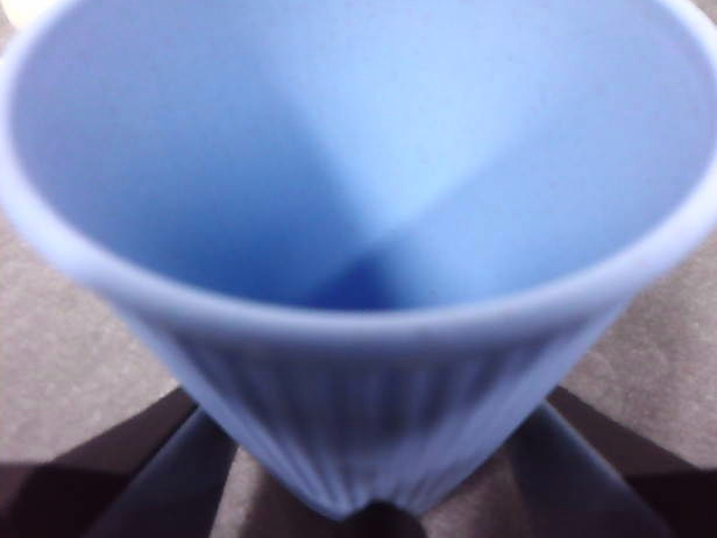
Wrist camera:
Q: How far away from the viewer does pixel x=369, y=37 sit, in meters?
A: 0.093
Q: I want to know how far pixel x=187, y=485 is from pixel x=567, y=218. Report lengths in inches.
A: 2.5
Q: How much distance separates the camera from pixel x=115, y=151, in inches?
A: 3.0
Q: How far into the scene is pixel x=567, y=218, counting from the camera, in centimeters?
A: 8.1
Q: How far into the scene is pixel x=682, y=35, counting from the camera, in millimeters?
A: 61
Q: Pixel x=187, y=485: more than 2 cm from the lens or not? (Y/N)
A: Y
